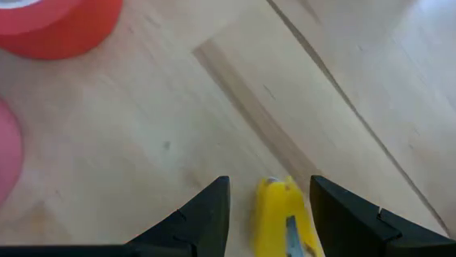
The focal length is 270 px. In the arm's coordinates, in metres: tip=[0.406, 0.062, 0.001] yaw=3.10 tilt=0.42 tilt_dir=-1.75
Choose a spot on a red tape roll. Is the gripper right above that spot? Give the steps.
Red tape roll: at (49, 29)
Where the gripper would land: (273, 189)
Gap right in the image ≈ -0.083 m
Gap up in the image ≈ 0.058 m
Image right, in the arm's axes = (cos(yaw), sin(yaw)) = (cos(3.10), sin(3.10)) = (-0.999, 0.042)
Image up, in the arm's axes = (-sin(yaw), cos(yaw)) = (-0.042, -0.999)
Move = gap right · image right + gap up · image up = -0.083 · (-0.999, 0.042) + 0.058 · (-0.042, -0.999) = (0.080, -0.061) m
Target = tip + move = (0.406, 0.062) + (0.080, -0.061) = (0.486, 0.001) m
Length of the move = √(0.080² + (-0.061)²) = 0.101 m
Lined up (within 0.02 m)? 0.101 ≥ 0.02, so no
